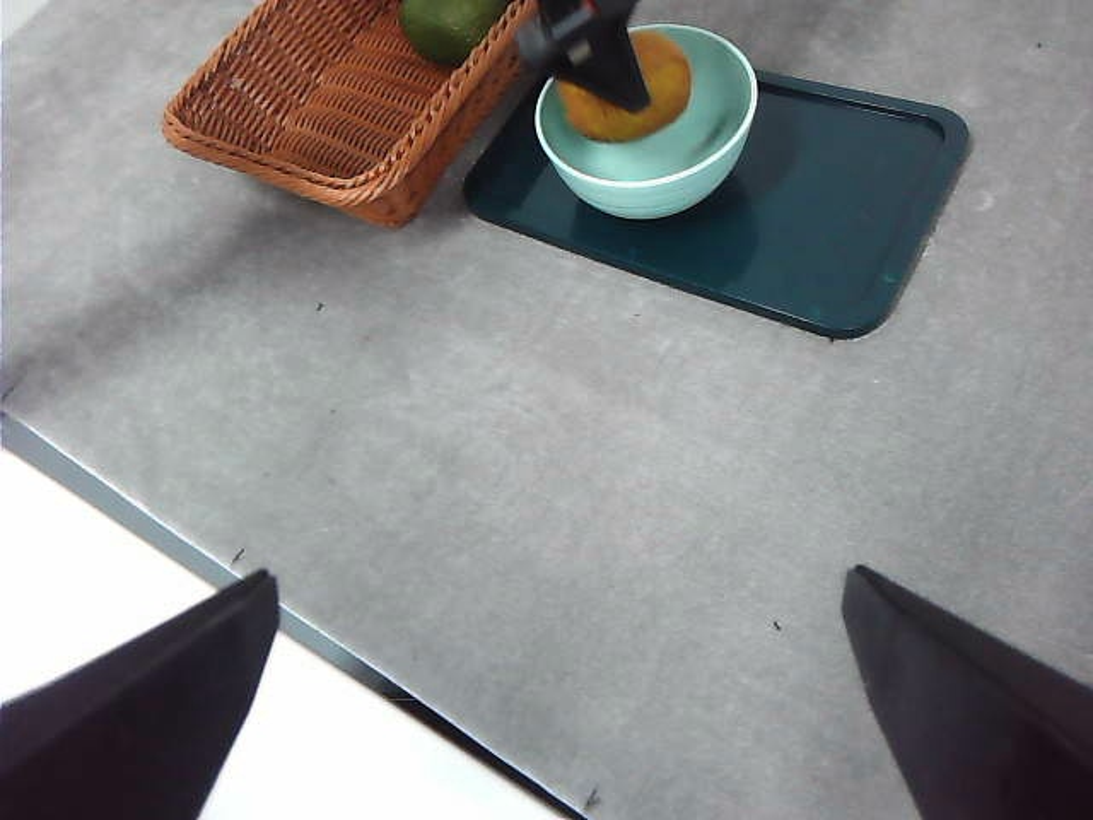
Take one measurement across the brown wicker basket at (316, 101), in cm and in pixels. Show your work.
Physical size ≈ 20.4 cm
Edge pixels: (164, 112), (487, 112)
Size in pixels = 487 − 164 = 323 px
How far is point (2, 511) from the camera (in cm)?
45.2
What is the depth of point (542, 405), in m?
0.41
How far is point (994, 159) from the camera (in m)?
0.43
